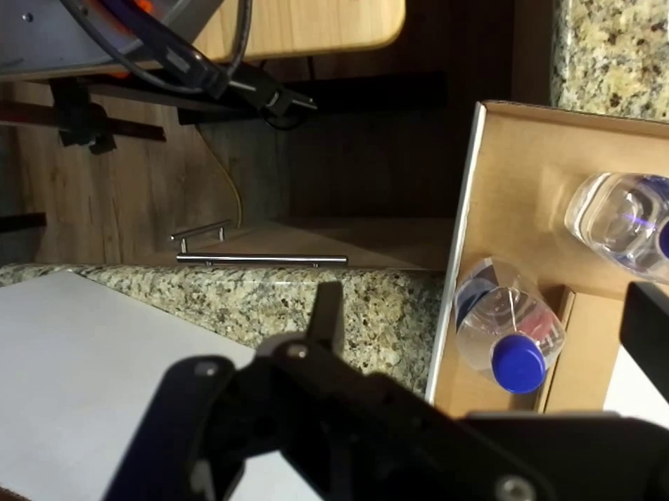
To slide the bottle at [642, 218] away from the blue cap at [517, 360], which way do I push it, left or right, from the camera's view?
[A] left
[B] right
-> [B] right
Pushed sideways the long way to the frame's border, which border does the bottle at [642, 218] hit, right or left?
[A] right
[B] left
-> [B] left
